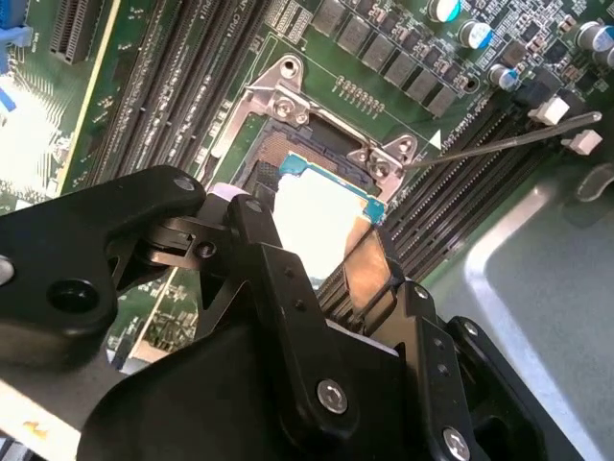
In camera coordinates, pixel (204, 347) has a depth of 69 mm.
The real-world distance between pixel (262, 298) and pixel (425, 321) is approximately 49 mm.
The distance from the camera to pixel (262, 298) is 81 mm.
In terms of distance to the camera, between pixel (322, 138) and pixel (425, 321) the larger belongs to pixel (322, 138).
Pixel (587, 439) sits 116 mm from the camera.
